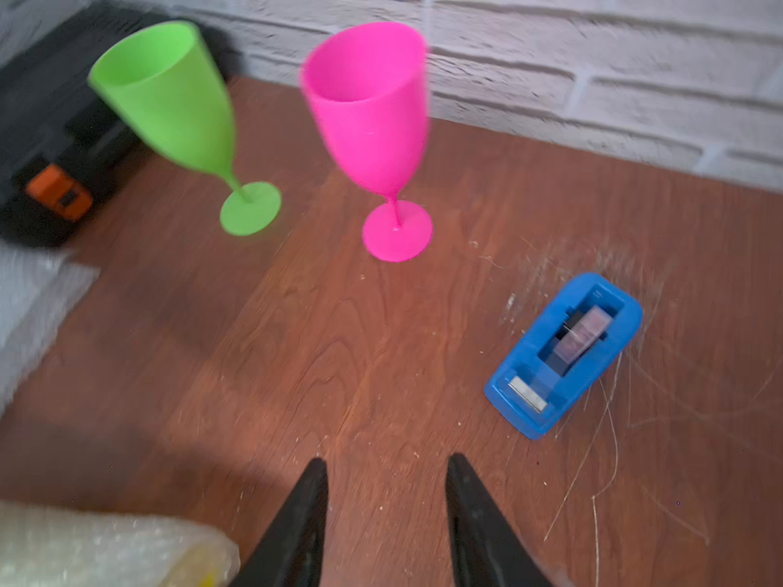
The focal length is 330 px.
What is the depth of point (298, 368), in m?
0.30
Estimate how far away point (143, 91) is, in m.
0.24
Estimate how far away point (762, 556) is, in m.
0.20
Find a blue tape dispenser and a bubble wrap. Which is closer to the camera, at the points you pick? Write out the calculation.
Blue tape dispenser: pixel (587, 327), depth: about 22.1 cm
Bubble wrap: pixel (9, 292), depth: about 36.5 cm
Comparison: 22.1 < 36.5
Closer: blue tape dispenser
